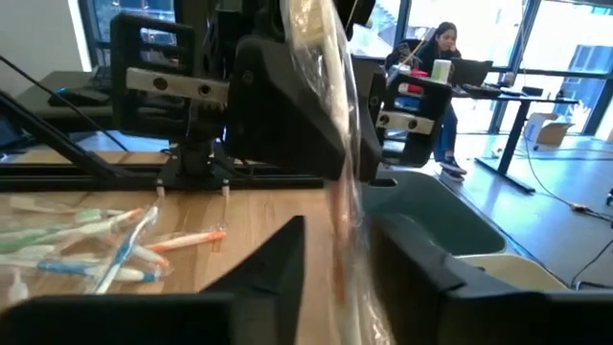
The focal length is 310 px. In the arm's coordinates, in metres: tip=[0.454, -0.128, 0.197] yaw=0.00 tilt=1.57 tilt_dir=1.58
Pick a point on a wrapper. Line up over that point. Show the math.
Wrapper: pixel (341, 172)
Spot straight below the gripper: (342, 225)
Offset right in the picture ≈ -0.003 m
Offset up in the picture ≈ 0.001 m
Picture right, in the arm's axes = (cos(yaw), sin(yaw)) = (cos(0.00), sin(0.00)) = (1.000, 0.000)
Picture up, in the arm's axes = (-sin(yaw), cos(yaw)) = (0.000, 1.000)
Move = offset right × picture right + offset up × picture up = -0.003 × (1.000, 0.000) + 0.001 × (0.000, 1.000) = (-0.003, 0.001) m
Target = tip + move = (0.454, -0.128) + (-0.003, 0.001) = (0.451, -0.127) m
Distance to move = √((-0.003)² + 0.001²) = 0.003 m
Lined up to begin with (within 0.02 m)? 0.003 < 0.02, so yes
